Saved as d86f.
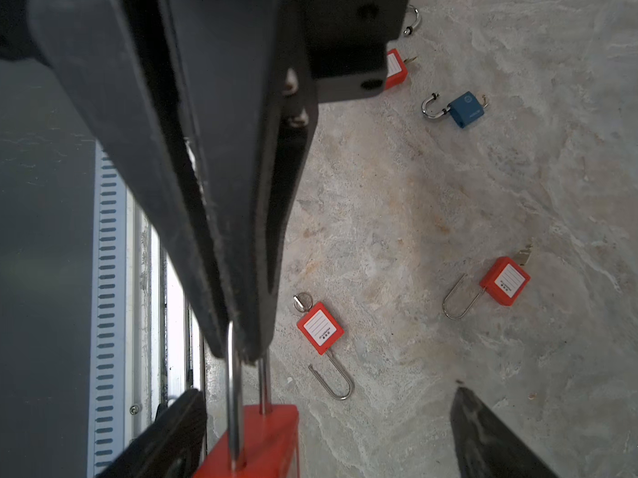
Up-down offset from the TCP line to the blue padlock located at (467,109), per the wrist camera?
41 mm up
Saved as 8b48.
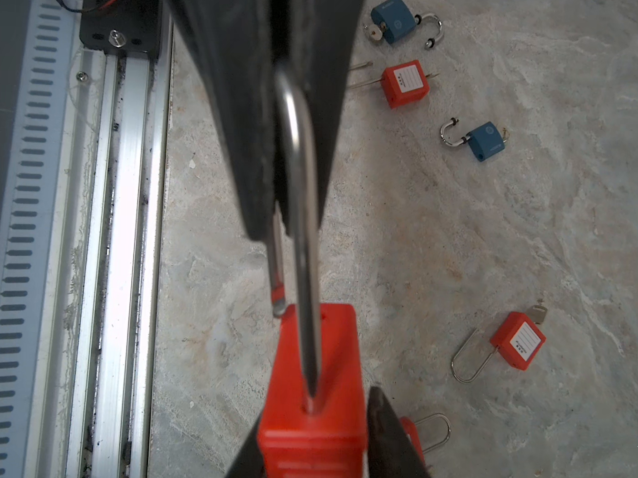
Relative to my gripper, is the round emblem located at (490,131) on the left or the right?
right
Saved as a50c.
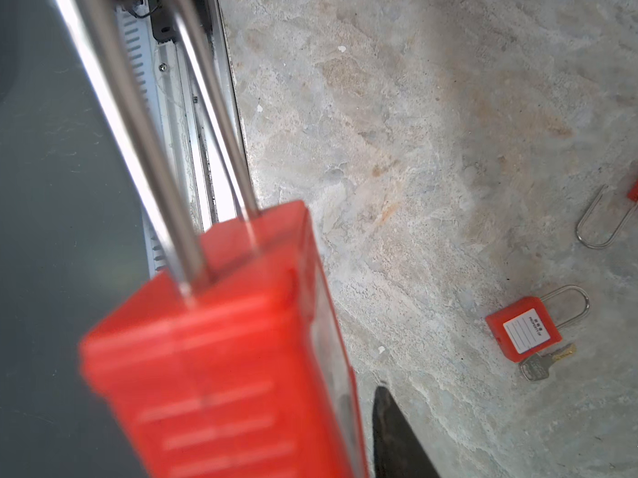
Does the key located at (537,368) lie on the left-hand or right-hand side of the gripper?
right
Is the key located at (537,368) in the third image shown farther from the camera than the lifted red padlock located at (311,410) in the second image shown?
yep
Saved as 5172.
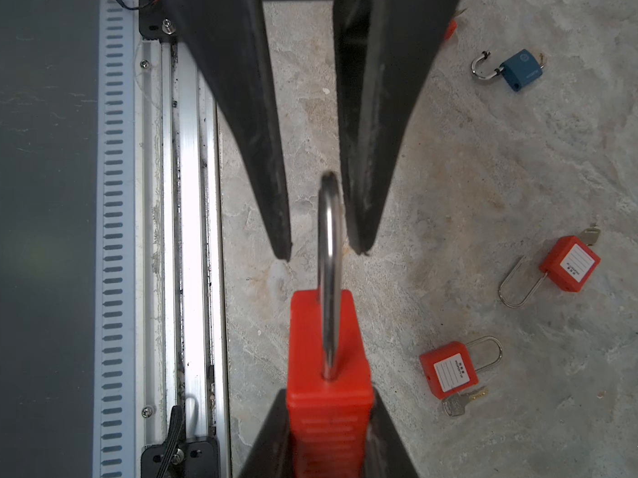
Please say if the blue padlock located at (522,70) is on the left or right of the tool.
right
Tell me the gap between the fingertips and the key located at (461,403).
~304 mm
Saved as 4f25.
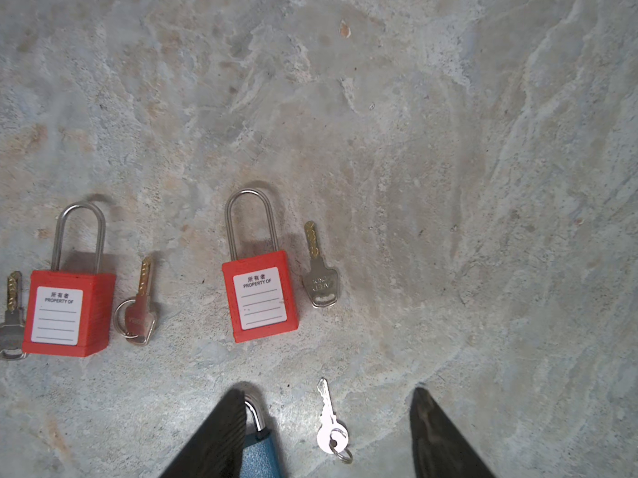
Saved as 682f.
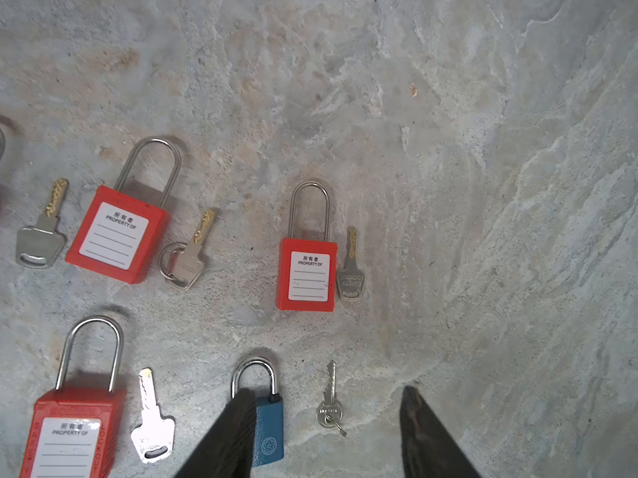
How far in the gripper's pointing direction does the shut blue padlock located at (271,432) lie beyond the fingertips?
~63 mm
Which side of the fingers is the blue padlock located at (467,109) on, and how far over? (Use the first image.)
210 mm to the right
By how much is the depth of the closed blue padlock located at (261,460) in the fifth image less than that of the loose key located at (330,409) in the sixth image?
41 mm
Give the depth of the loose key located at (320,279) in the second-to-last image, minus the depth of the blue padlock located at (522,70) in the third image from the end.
-166 mm
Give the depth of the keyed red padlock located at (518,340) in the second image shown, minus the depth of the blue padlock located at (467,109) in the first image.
-84 mm
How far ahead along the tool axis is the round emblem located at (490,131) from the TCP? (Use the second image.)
~327 mm
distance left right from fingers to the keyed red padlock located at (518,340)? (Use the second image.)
223 mm to the right
